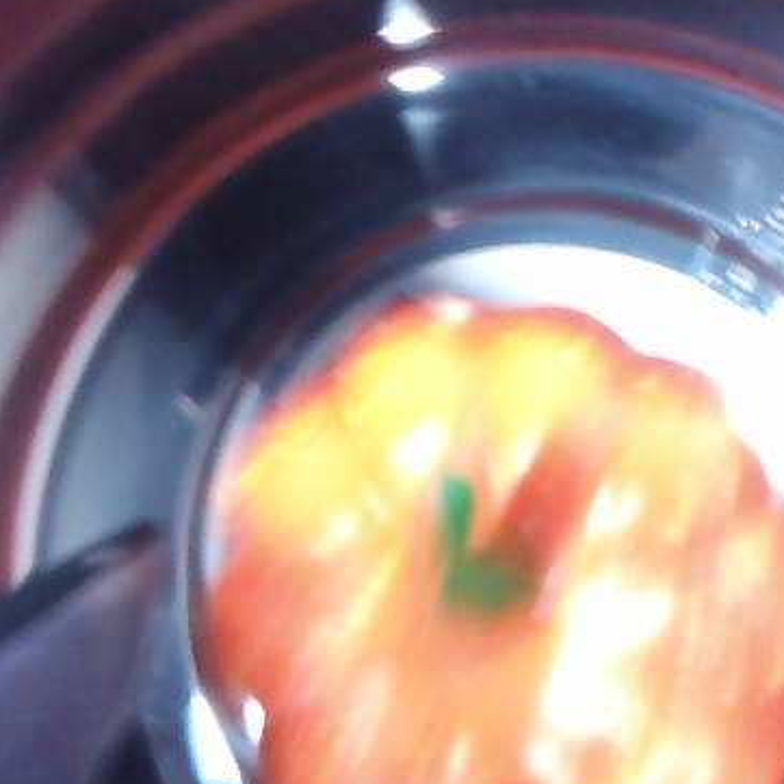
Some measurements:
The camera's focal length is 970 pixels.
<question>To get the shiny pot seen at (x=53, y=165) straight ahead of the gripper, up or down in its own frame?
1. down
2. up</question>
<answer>2</answer>
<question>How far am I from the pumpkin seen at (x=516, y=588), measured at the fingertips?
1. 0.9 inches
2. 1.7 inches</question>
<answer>1</answer>
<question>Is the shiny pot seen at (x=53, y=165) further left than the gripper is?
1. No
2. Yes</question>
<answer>2</answer>
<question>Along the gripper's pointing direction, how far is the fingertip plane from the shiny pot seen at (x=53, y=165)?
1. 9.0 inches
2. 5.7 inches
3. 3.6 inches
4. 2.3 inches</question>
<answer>4</answer>
